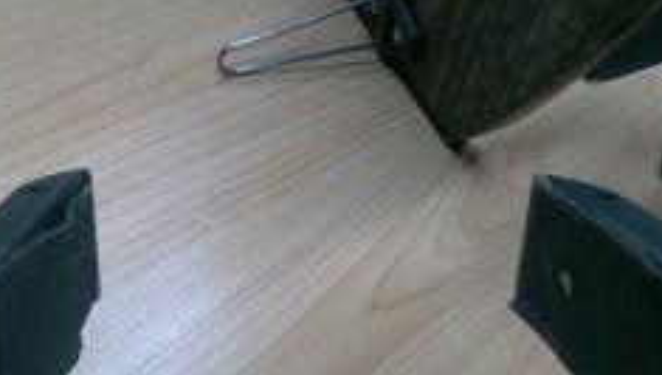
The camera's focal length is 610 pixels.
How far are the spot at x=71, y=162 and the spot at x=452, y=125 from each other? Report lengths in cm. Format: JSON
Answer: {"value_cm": 12.9}
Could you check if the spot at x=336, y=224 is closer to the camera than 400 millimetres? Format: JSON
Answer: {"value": true}
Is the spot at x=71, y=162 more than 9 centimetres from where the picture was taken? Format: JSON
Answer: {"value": true}
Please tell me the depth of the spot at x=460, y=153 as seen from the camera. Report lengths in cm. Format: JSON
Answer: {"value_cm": 22.7}
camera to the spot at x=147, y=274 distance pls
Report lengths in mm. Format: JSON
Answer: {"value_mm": 160}
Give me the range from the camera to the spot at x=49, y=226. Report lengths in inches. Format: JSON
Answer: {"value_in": 3.0}
